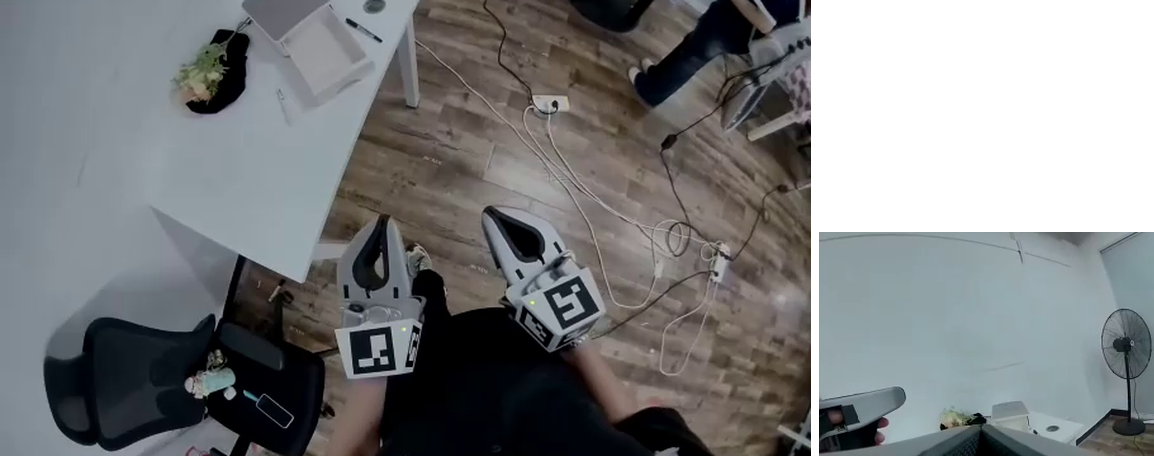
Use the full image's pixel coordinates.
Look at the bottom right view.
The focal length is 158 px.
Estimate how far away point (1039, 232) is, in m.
1.691
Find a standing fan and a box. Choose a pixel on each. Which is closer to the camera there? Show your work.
Standing fan: pixel (1126, 342), depth ≈ 142.8 cm
Box: pixel (1011, 414), depth ≈ 81.6 cm
Compare the depths: 81.6 < 142.8
Answer: box
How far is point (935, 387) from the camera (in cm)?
97.0
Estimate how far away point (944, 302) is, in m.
1.072
